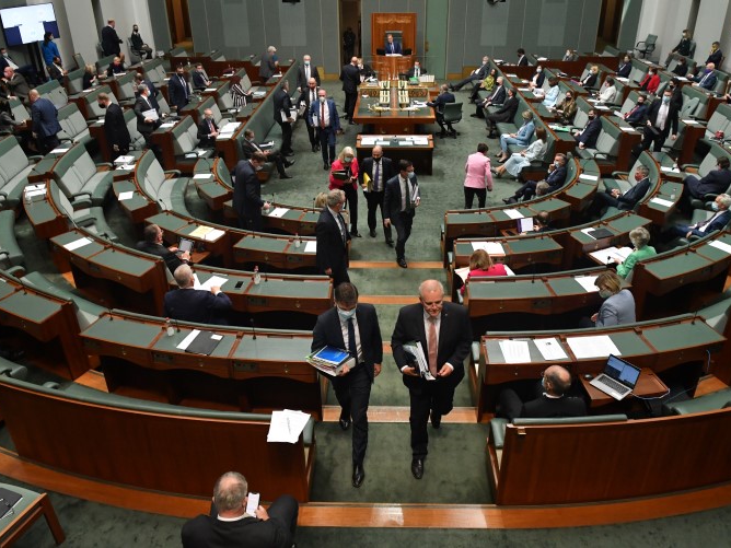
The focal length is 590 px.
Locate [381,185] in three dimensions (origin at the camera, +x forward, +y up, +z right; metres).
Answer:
(8.55, 1.30, 0.24)

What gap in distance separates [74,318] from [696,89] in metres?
13.9

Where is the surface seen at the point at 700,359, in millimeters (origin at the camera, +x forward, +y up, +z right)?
(4912, -731, 2873)

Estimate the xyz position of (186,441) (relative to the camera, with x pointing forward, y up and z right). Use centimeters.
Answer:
(398, -113, -120)

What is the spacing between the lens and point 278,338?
16.7 feet

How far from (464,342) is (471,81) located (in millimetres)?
14503

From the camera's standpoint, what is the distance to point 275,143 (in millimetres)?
12184

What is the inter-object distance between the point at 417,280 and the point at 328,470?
12.2ft

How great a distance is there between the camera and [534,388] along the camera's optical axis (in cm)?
478

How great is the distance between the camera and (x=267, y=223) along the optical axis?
8.39m

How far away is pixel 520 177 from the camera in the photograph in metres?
11.2

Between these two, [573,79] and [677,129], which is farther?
[573,79]

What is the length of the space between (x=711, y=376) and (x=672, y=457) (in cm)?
208

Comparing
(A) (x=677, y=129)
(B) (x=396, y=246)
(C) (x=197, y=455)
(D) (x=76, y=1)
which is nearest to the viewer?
(C) (x=197, y=455)

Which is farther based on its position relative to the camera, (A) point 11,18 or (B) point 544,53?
(B) point 544,53

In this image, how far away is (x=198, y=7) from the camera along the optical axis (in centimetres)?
2020

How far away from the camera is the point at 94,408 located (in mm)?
4009

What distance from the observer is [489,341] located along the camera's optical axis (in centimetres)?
492

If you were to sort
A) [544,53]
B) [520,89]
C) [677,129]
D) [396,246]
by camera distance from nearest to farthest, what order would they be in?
[396,246]
[677,129]
[520,89]
[544,53]

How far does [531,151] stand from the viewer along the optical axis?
11.1m

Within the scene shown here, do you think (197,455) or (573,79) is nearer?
(197,455)

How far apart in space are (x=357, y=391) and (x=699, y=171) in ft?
27.6

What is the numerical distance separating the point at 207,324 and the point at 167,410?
5.08 feet
